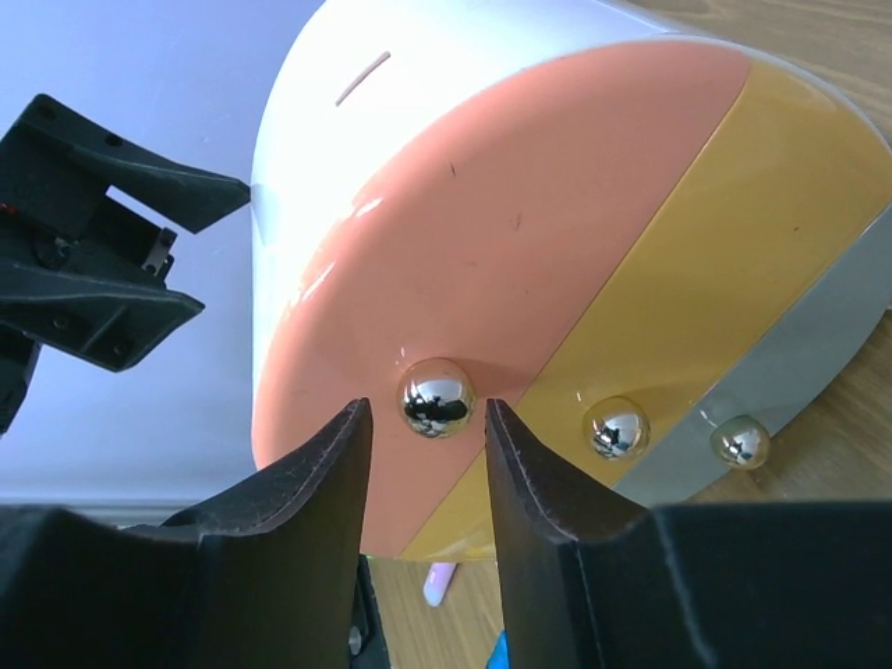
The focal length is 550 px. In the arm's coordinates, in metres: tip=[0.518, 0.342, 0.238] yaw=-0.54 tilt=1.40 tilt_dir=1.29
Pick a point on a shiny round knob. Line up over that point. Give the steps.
Shiny round knob: at (435, 396)
Where the gripper would land: (650, 443)
Offset right in the image ≈ -0.010 m
Offset up in the image ≈ 0.007 m
Image right, in the arm's axes = (cos(yaw), sin(yaw)) = (cos(-0.54), sin(-0.54)) = (0.858, -0.514)
Image up, in the arm's axes = (-sin(yaw), cos(yaw)) = (0.514, 0.858)
Move = offset right × image right + offset up × image up = -0.010 × (0.858, -0.514) + 0.007 × (0.514, 0.858) = (-0.005, 0.011) m
Target = tip + move = (0.518, 0.342) + (-0.005, 0.011) = (0.513, 0.353) m
Length of the move = √((-0.005)² + 0.011²) = 0.012 m
Lined up before the move (within 0.02 m)? 0.012 < 0.02, so yes
